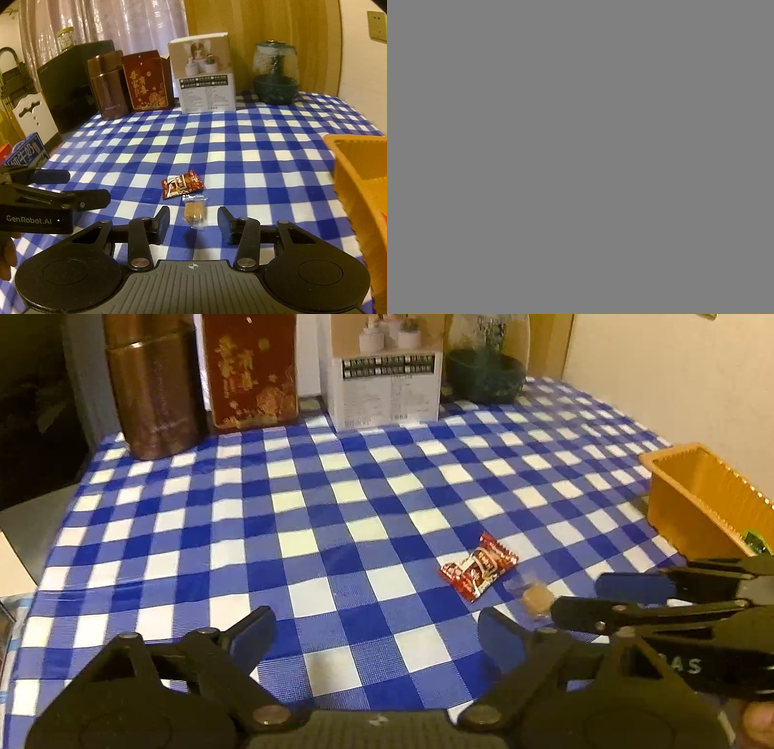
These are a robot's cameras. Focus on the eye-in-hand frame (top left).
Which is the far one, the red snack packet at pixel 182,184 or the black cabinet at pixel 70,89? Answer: The black cabinet, it's more distant.
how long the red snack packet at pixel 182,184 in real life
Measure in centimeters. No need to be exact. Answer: Roughly 5 centimeters.
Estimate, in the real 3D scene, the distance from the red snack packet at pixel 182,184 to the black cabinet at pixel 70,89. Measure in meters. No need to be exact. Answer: I get 0.72 meters.
